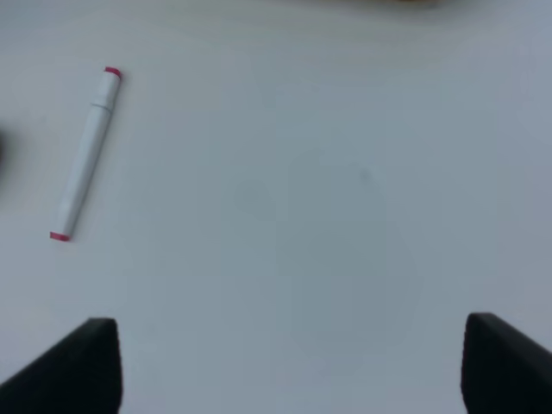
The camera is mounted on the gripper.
(1) Before grasping the marker seen at x=84, y=155, should you move the gripper right? Yes or no?
Solution: no
